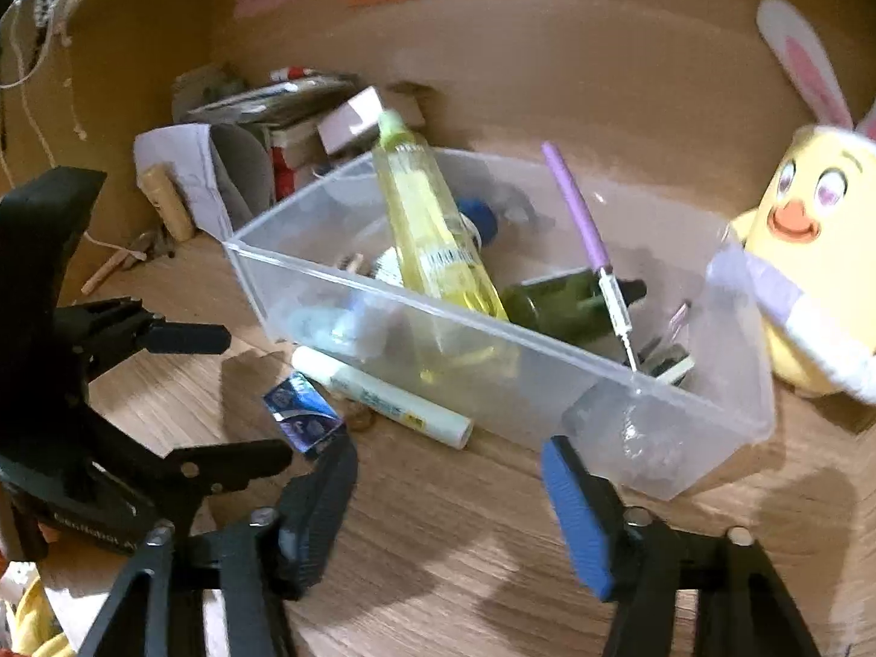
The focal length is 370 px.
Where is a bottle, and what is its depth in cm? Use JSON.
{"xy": [441, 265], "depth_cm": 17.7}
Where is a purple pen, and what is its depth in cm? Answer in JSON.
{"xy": [579, 210], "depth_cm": 18.8}
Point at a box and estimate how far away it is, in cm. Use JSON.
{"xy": [653, 436], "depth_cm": 11.7}
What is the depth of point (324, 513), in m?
0.080
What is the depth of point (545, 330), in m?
0.172
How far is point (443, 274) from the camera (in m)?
0.175
